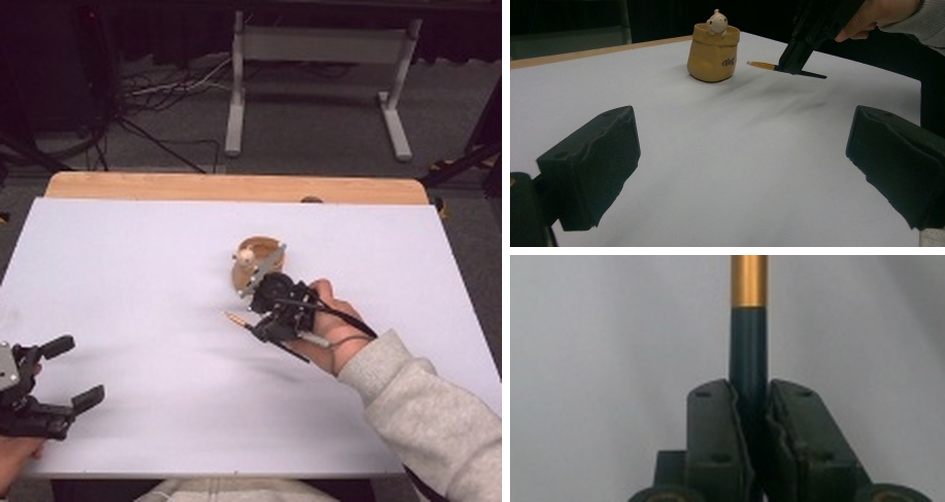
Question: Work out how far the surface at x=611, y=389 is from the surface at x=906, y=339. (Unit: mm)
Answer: 94 millimetres

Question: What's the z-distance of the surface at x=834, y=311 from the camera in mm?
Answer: 161 millimetres

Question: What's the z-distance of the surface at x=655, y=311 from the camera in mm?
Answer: 159 millimetres

